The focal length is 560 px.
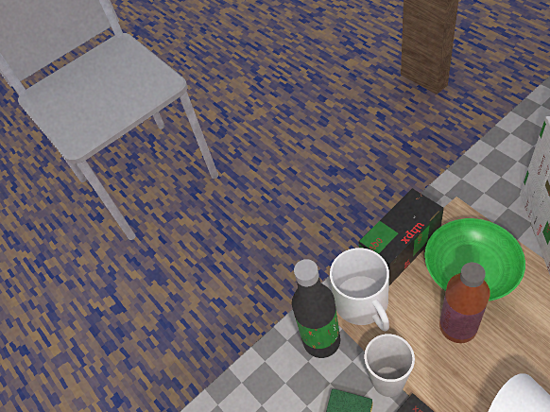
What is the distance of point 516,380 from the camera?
587 mm

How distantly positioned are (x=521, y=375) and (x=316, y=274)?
252 mm

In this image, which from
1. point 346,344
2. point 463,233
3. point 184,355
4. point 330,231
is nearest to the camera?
point 346,344

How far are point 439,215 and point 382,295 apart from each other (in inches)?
7.04

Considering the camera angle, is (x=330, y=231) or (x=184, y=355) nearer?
(x=184, y=355)

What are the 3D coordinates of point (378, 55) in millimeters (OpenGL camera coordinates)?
(437, 636, -2365)

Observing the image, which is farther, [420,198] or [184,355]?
[184,355]

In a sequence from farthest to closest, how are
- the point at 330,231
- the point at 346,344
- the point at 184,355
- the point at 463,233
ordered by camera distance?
the point at 330,231
the point at 184,355
the point at 463,233
the point at 346,344

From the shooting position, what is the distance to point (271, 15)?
263.5 centimetres

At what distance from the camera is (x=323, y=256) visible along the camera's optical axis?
1845 mm

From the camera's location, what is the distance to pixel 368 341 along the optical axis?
2.863 ft

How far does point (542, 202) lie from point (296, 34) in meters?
1.846

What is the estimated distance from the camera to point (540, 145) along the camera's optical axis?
2.833 feet

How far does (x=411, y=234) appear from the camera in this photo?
2.898ft

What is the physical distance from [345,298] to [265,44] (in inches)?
74.97

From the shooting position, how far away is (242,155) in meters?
2.157

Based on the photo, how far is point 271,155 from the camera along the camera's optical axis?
213.4 cm

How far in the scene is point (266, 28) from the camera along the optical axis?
2583mm

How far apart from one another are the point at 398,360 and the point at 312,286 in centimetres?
20.6

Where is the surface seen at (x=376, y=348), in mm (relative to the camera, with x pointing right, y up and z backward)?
(143, -200, -787)

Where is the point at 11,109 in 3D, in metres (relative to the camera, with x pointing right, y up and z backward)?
(-1.190, 0.438, -2.533)

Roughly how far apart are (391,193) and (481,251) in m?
1.031
